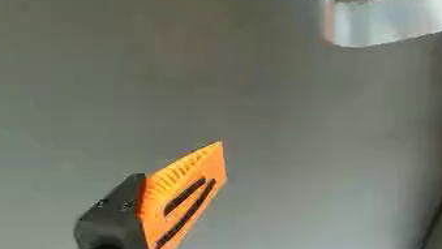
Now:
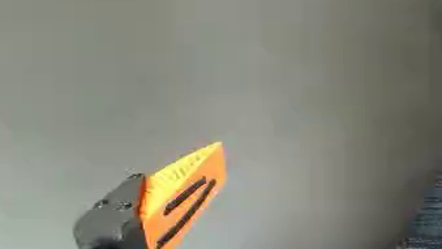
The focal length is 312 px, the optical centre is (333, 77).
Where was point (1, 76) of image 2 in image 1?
out of view
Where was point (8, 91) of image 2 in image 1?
out of view
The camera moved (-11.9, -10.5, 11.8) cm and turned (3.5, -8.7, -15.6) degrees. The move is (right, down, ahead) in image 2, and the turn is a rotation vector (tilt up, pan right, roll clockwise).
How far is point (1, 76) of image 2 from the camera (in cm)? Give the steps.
Same point in image 1: out of view, so can't triangulate
Depth by eye: about 18.8 cm
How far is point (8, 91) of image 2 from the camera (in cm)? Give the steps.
Same point in image 1: out of view, so can't triangulate
Depth by eye: about 19.5 cm
